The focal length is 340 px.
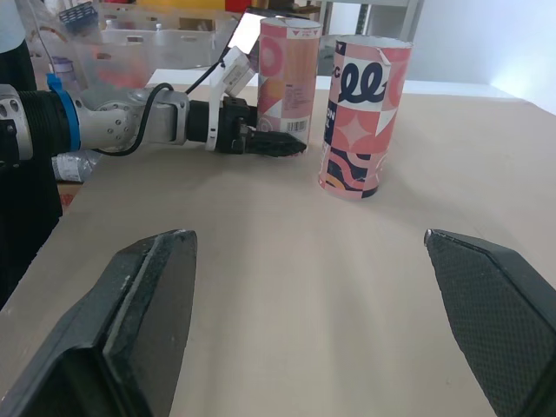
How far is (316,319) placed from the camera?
0.743 feet

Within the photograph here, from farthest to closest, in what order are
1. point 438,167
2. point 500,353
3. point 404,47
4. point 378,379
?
1. point 438,167
2. point 404,47
3. point 378,379
4. point 500,353

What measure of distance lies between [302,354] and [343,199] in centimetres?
18.1

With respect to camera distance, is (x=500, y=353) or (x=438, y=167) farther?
(x=438, y=167)

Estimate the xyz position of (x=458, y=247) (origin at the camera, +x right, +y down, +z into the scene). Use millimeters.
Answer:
(45, 10, 85)

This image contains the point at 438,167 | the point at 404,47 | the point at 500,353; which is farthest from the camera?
the point at 438,167

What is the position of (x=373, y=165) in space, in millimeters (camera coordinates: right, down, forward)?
(91, -43, 333)

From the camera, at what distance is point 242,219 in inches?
12.21

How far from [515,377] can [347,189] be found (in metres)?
0.286

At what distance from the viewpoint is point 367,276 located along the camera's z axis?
0.263m

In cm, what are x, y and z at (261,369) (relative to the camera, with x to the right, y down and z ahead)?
(-1.0, 9.2, 19.5)

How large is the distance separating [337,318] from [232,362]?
2.95 inches

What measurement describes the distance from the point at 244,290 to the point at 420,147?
352 millimetres

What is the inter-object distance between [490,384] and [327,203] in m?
0.270

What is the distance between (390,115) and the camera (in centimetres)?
30.9

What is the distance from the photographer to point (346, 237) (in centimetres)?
29.9

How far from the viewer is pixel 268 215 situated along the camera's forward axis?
1.046ft

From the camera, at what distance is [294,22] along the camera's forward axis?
350mm

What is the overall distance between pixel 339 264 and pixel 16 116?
302 mm

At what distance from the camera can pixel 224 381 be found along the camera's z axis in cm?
18.7

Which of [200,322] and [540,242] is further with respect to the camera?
[540,242]

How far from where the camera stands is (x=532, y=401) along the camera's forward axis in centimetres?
6.2

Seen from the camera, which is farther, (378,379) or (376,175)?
(376,175)
